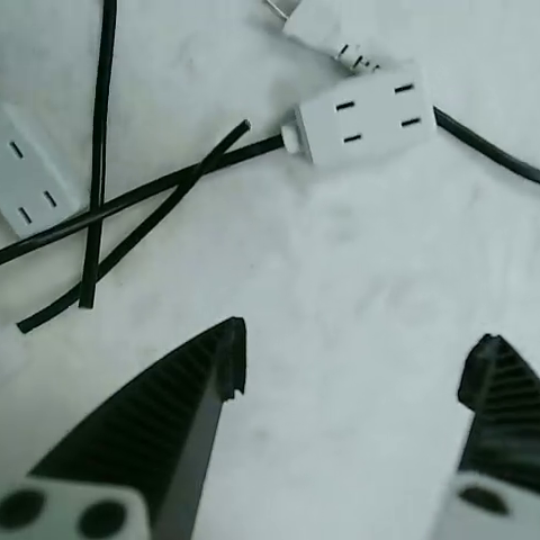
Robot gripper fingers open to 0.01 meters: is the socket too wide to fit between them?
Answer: Yes.
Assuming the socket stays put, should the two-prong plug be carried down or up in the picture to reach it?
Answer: down
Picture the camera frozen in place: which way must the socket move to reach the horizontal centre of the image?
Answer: left
